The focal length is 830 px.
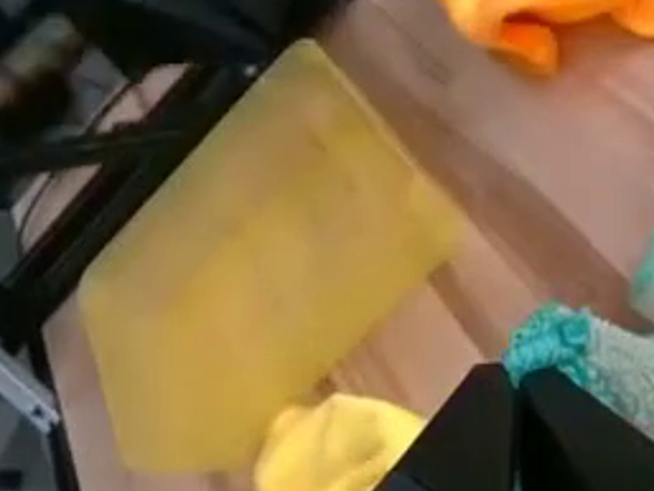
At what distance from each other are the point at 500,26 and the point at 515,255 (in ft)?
0.495

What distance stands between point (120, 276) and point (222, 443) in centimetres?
16.1

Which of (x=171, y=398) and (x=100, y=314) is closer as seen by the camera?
(x=171, y=398)

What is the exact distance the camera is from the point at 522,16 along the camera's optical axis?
517mm

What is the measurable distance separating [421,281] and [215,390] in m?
0.161

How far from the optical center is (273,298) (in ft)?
1.920

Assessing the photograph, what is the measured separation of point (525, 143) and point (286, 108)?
198 mm

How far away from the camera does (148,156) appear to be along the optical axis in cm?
71.4

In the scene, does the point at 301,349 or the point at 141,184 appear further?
the point at 141,184

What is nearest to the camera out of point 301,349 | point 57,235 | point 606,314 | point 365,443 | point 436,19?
point 606,314

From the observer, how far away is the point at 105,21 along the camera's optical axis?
32.5 cm

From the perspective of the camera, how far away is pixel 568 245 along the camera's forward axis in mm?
455

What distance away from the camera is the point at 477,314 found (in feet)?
1.568

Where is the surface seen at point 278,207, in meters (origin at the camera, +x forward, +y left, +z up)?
(0.621, 0.033, 0.028)

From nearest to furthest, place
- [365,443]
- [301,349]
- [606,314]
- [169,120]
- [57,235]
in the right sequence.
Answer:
[606,314] → [365,443] → [301,349] → [169,120] → [57,235]

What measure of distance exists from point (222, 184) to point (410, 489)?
0.565 metres

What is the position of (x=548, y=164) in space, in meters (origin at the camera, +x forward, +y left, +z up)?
(0.487, -0.135, 0.049)

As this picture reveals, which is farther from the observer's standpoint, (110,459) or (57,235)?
(57,235)

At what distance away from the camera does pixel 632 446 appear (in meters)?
0.076

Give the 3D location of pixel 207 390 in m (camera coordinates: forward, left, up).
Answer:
(0.568, 0.078, -0.098)

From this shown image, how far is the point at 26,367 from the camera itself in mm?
781

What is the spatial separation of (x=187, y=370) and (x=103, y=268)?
0.383ft

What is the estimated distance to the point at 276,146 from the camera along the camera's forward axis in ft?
2.051
